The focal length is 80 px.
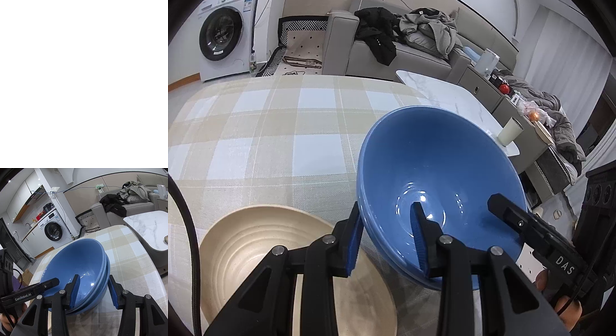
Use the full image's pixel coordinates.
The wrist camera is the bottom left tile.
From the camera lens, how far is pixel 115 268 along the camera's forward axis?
0.800 feet

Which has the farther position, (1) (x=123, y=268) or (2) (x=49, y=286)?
(1) (x=123, y=268)

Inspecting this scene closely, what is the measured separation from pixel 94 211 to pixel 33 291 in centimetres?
147.4

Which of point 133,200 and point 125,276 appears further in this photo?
point 133,200

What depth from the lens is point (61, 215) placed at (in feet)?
5.39

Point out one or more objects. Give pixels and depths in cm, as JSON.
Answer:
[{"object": "marble side table", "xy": [158, 228], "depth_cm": 37.9}, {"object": "washing machine", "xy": [53, 230], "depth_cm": 199.4}]

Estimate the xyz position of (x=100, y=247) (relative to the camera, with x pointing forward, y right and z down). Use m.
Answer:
(0.146, 0.031, -0.008)

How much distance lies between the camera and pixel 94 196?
1760 mm

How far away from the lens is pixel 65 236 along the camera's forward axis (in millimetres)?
1952

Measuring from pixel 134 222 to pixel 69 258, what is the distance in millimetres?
693

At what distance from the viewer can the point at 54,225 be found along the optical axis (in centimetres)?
185.9

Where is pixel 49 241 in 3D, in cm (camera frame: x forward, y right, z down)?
(218.0, -100.5, -31.1)

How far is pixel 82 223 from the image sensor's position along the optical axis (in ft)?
7.46

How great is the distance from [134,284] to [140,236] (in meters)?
0.42

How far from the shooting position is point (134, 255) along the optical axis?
239 millimetres

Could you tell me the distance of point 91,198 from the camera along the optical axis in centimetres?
181.2

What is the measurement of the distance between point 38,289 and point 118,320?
0.20 m

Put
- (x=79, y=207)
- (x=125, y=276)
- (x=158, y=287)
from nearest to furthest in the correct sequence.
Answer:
(x=158, y=287), (x=125, y=276), (x=79, y=207)
